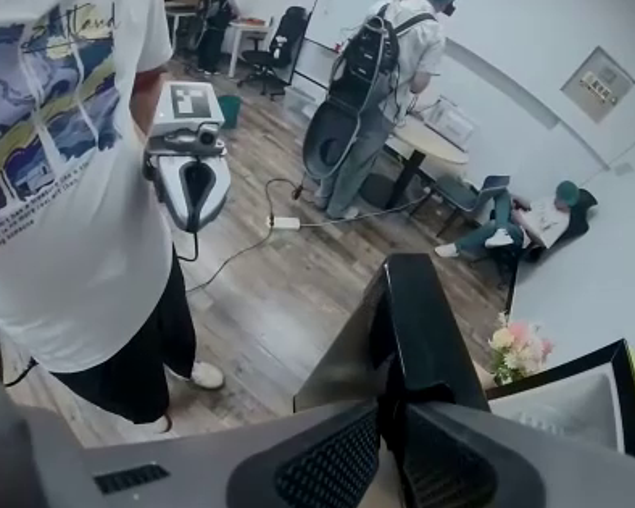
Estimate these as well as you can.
nearer of point <353, 295> and point <377, 183>: point <353, 295>
point <447, 224> z-depth (metres): 2.1
camera proximity point <286, 136> vs point <353, 184>: point <353, 184>
range to point <353, 191> (metres): 1.8
line length point <353, 184> to point <286, 136> (metres): 1.3
